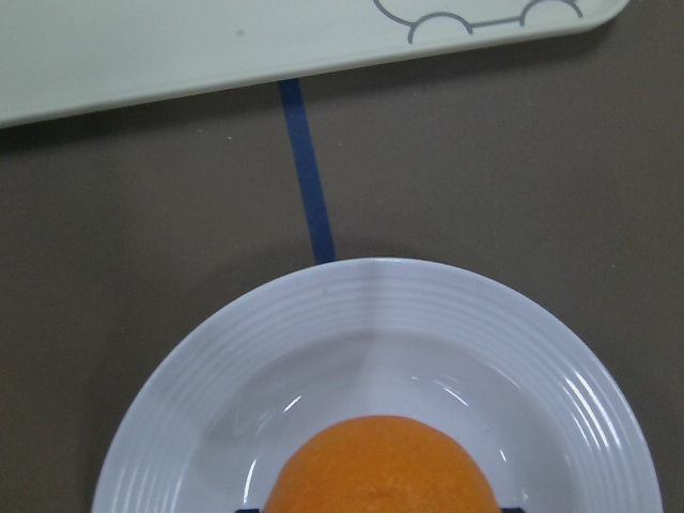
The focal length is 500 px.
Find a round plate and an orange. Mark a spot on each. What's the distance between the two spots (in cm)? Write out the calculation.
Round plate: pixel (431, 342), depth ~ 20.2 cm
Orange: pixel (383, 464), depth ~ 13.7 cm
Difference in the image plane ~ 3.4 cm
Depth difference = 20.2 - 13.7 = 6.5 cm
Total distance = sqrt(difference in the image plane**2 + depth difference**2) = sqrt(3.4**2 + 6.5**2) = 7.3 cm
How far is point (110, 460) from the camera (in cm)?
18.6
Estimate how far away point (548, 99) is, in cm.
23.8
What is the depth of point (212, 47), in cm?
22.9
